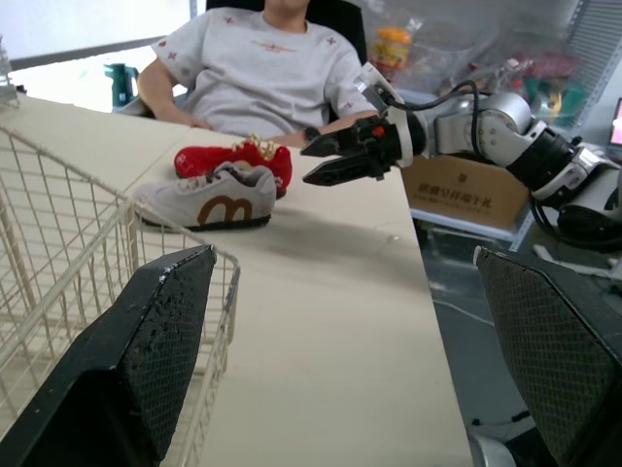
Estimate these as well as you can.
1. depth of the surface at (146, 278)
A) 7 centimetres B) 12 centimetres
A
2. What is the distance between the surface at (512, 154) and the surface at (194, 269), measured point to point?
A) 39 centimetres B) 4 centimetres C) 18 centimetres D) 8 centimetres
A
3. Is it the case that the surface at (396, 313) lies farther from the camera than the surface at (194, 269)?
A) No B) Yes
B
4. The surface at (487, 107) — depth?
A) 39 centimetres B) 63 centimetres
A
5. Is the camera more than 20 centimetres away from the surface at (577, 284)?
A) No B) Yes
A
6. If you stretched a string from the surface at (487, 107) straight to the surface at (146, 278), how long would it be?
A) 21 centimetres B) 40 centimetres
B
